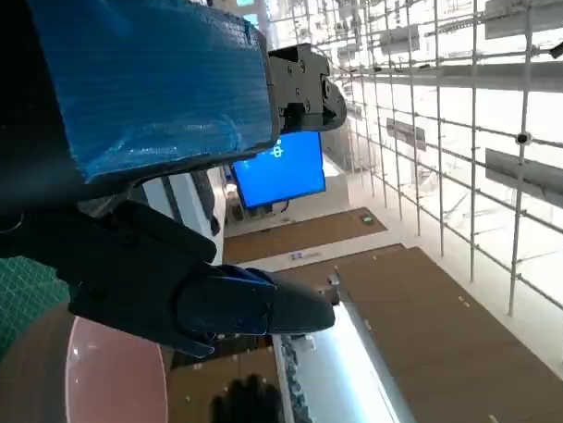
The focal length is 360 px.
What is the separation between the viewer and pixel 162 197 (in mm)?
1136

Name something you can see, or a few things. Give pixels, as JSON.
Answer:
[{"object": "pink bowl", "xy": [106, 381]}]

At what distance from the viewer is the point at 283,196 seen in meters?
1.57

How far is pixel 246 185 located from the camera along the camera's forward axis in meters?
1.51

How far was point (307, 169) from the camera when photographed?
1537 millimetres

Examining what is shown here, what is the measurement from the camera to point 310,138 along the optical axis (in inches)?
58.49
